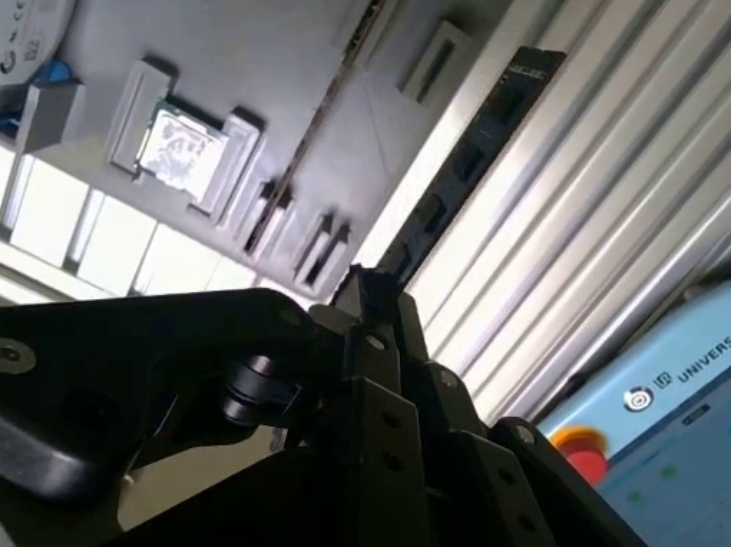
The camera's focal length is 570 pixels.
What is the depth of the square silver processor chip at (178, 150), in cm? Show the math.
Real size: about 3.7 cm
Edges: (146, 134), (214, 169)
Size in the image = sqrt((214 - 146)^2 + (169 - 134)^2) = 76 px
Distance = focal length * real size / size in the image = 570 * 3.7 / 76 = 27.8 cm
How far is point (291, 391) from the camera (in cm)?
10.8
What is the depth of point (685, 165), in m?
0.299
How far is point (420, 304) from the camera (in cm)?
33.9
